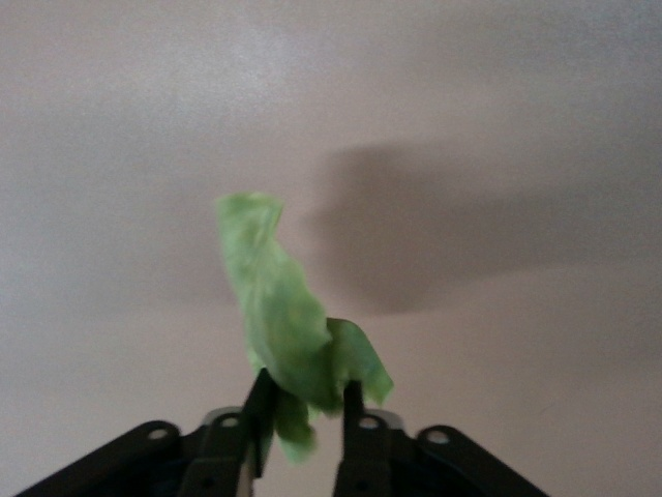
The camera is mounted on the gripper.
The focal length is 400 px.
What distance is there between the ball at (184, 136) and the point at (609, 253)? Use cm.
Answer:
not in frame
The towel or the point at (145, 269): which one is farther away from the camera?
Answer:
not in this picture
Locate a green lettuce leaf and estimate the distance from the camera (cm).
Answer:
(284, 322), 15.3cm
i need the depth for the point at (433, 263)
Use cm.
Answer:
25.8
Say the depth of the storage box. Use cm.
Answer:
can't see any storage box
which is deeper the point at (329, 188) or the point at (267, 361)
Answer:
point at (329, 188)
